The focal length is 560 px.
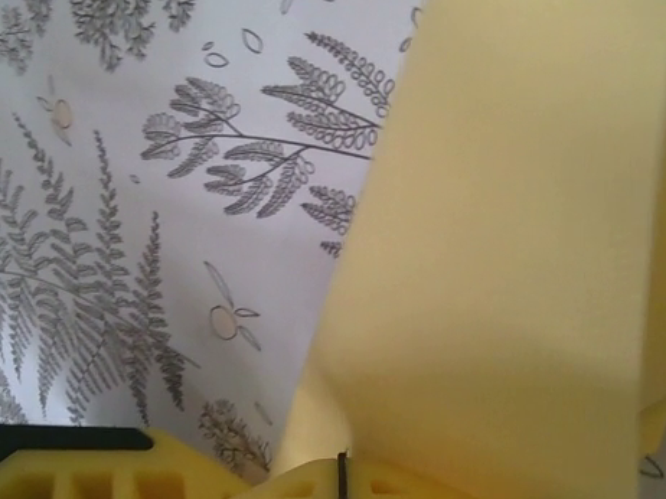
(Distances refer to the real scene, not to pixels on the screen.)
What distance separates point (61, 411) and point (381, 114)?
0.158 meters

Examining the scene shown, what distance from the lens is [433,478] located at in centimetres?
8.0

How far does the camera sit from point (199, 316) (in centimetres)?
12.8

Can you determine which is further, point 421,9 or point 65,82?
point 65,82

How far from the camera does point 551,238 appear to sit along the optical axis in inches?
2.46

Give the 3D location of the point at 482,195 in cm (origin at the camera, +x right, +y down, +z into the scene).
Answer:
(1.7, -0.6, 6.6)

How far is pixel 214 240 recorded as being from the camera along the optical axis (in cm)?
12.0

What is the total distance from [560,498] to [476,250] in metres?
0.033

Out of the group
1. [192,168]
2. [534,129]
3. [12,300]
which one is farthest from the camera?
[12,300]

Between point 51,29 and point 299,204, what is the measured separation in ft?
0.297

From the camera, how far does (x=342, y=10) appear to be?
9.0 centimetres

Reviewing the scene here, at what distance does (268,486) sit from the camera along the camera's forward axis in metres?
0.078

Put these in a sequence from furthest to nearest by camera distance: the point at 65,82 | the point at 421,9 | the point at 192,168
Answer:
the point at 65,82, the point at 192,168, the point at 421,9

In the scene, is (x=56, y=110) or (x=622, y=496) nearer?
(x=622, y=496)

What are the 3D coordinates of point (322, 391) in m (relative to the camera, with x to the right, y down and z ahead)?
(-0.002, 0.023, 0.092)

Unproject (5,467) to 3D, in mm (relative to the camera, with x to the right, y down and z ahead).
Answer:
(-62, 41, 104)

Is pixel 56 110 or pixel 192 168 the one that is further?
pixel 56 110

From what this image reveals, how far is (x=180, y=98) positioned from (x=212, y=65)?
12 mm

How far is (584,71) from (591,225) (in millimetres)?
16

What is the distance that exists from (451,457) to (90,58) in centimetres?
12.0

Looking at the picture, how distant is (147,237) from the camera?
5.30 inches

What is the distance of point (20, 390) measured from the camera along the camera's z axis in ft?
0.670

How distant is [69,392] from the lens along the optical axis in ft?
0.588
